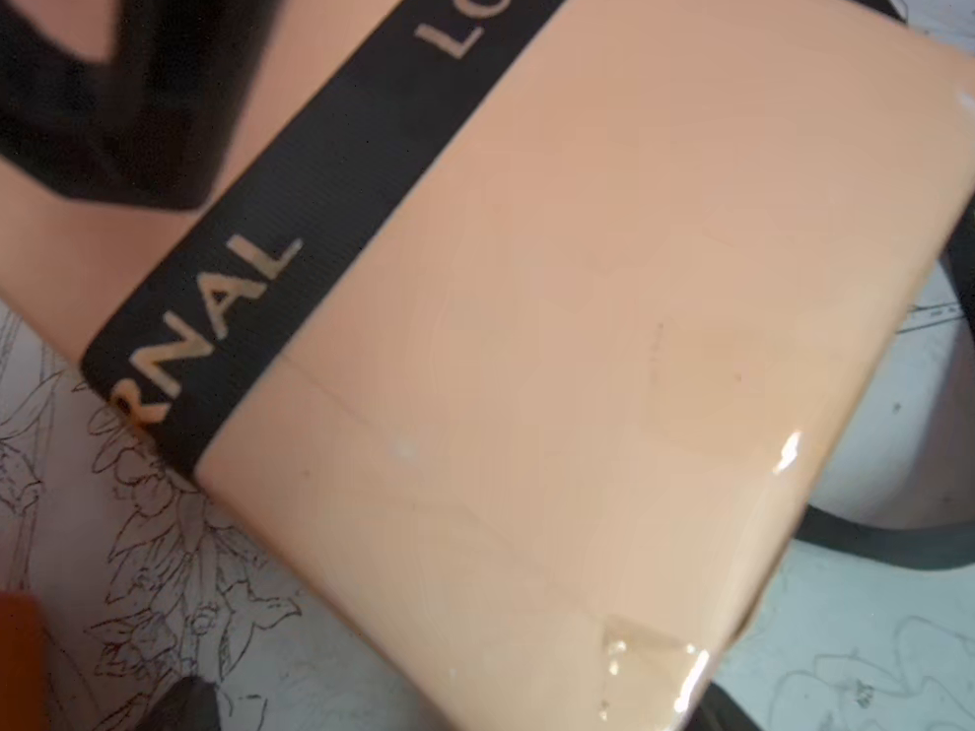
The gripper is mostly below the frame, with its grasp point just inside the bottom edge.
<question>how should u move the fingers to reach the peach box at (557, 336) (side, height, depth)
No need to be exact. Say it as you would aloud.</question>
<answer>One inch to the right; two inches up; one inch forward.</answer>
